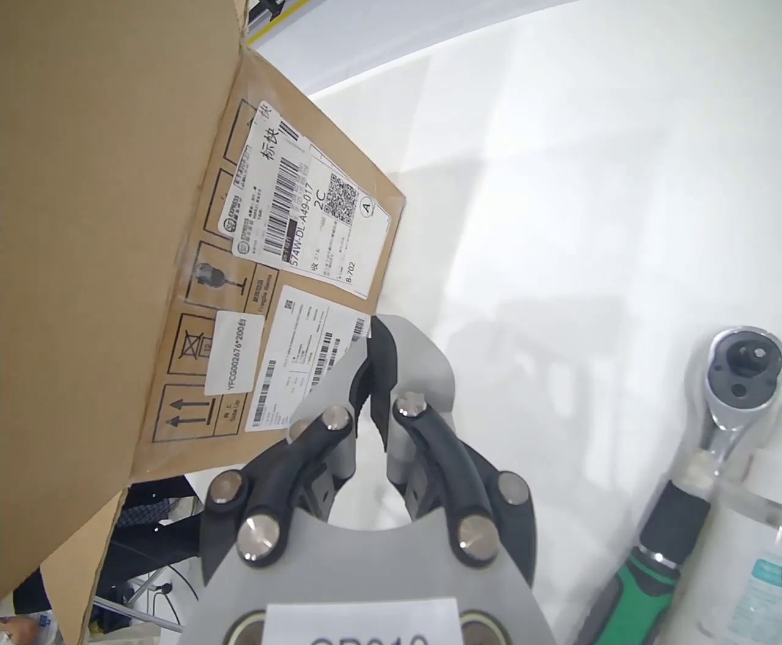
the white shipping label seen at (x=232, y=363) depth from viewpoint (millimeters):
176
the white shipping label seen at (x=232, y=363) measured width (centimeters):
3
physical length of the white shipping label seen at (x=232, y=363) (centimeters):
5
